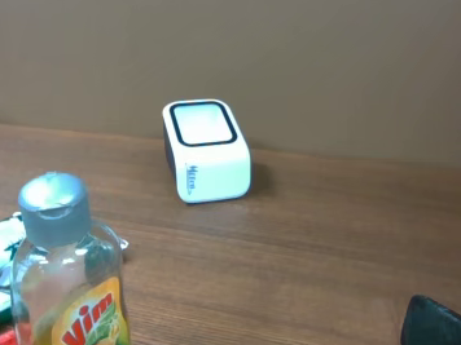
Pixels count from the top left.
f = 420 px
Query: Do you know how far the fingertips are from the bottle?
Result: Straight-line range from the fingertips to the bottle: 127 millimeters.
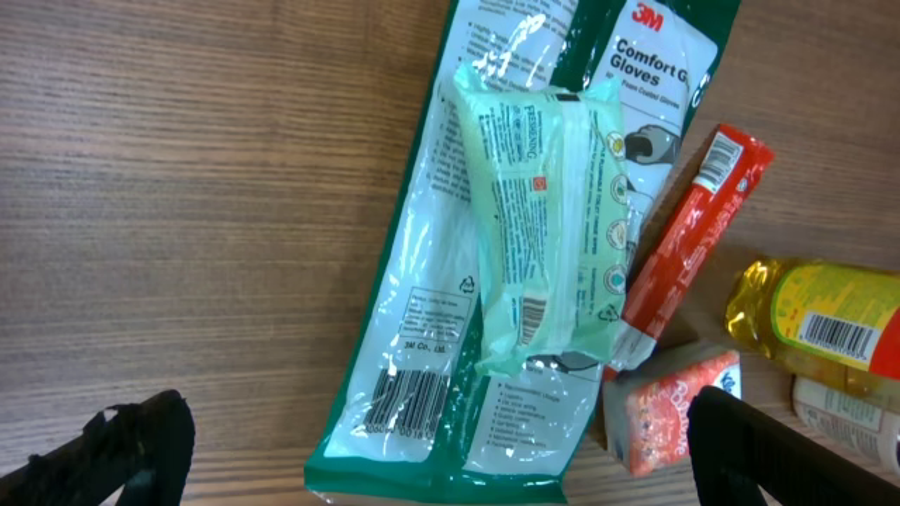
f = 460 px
Query: Do you know how far the fingertips are from the pale green wipes packet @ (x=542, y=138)?
Result: Straight-line range from the fingertips to the pale green wipes packet: 120 millimeters.
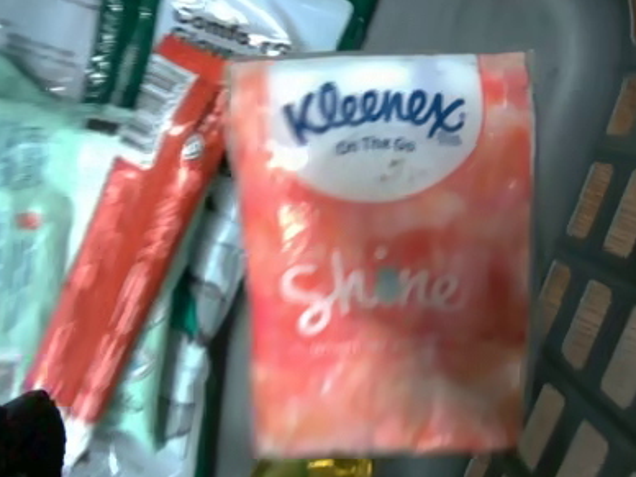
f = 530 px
Query: Do you know how far the fingertips are from the packet @ (x=382, y=141)?
Result: Straight-line range from the fingertips to the packet @ (x=382, y=141): 51 millimeters.
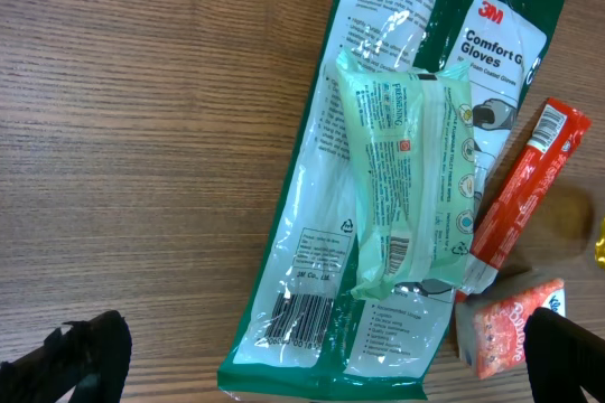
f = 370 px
Query: Do you know how far the fingertips are from the pale green wipes packet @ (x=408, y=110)?
Result: Straight-line range from the fingertips to the pale green wipes packet: 120 millimeters.
